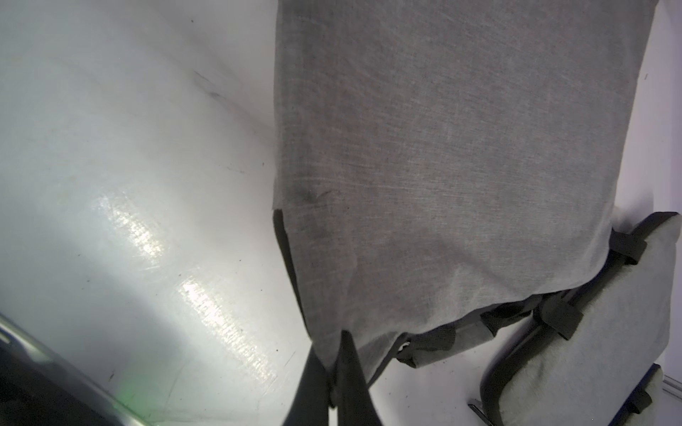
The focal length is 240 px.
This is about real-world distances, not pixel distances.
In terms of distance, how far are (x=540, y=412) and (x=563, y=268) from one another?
18.3 cm

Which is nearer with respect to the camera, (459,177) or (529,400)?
(459,177)

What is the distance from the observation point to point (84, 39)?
11.6cm

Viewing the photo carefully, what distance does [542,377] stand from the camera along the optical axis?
0.277 metres

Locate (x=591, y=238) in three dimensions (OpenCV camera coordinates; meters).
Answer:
(0.261, 0.027, 0.245)

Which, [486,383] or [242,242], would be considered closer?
[242,242]

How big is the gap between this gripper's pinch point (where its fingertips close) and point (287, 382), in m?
0.122

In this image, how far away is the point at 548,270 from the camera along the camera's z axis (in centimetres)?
22.1

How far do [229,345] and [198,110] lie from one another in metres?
0.143

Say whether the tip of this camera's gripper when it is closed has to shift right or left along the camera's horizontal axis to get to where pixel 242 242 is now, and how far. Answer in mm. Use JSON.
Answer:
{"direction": "left", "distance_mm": 63}

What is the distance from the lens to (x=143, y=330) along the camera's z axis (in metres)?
0.144

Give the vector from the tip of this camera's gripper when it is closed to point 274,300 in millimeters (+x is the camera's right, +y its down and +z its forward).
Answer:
(-46, 10, 76)

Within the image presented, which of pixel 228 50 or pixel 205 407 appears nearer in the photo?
pixel 228 50

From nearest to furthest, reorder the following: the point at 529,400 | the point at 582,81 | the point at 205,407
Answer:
the point at 205,407, the point at 582,81, the point at 529,400

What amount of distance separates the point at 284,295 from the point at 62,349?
4.78 inches

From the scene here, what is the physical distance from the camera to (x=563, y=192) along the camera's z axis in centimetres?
20.1

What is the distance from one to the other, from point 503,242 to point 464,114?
95mm

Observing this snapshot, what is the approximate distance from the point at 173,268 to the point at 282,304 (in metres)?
0.073

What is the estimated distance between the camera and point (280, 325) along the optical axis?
0.576ft

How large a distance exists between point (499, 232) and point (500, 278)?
0.119 feet

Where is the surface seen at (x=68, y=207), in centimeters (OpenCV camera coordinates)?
(-14.0, -0.1, 12.4)

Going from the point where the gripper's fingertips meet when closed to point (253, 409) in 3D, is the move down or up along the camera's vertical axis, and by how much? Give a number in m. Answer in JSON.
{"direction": "down", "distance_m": 0.088}

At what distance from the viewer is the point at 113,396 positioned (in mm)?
142

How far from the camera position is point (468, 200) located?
0.507ft

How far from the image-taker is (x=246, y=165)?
151 mm

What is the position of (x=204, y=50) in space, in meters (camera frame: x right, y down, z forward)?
(-0.075, -0.084, 0.134)

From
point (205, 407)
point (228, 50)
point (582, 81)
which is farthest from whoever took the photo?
point (582, 81)
